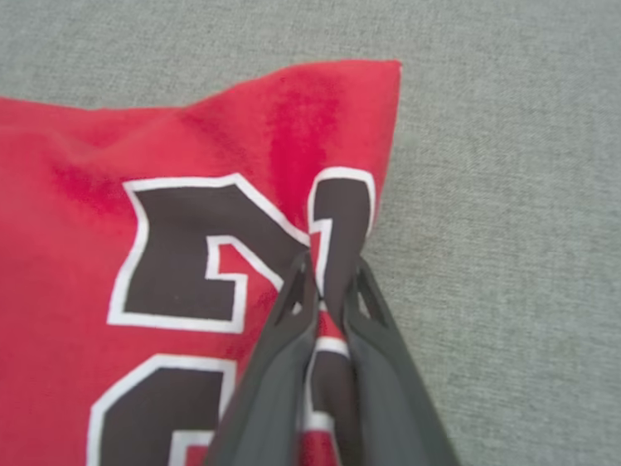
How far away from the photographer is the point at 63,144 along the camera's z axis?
0.144 meters

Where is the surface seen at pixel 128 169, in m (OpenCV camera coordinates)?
(-0.060, -0.021, 0.137)

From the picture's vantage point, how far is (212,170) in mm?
133

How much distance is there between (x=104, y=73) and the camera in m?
0.175

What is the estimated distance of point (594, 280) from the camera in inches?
5.19

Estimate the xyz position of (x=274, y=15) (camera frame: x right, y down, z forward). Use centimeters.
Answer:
(-1.6, -9.9, 18.6)

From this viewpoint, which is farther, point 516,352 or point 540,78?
point 540,78

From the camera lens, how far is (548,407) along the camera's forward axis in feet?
0.390

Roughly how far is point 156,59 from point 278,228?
0.105 metres

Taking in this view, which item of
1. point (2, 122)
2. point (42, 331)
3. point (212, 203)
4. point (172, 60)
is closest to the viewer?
point (42, 331)

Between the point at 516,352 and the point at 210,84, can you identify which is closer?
the point at 516,352

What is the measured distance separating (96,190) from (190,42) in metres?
0.083

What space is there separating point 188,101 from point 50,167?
57mm

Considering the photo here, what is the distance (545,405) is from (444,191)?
7.4 centimetres

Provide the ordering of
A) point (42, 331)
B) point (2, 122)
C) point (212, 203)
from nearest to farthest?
point (42, 331) < point (212, 203) < point (2, 122)

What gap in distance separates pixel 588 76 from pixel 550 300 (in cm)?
10.1

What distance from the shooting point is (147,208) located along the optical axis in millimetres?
135

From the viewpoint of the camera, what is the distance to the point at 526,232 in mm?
139

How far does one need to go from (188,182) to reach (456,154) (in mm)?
96

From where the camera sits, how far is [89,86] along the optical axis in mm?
172

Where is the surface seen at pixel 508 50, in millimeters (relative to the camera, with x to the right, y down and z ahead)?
(84, -77, 172)

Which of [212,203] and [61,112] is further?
[61,112]

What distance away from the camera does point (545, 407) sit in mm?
119
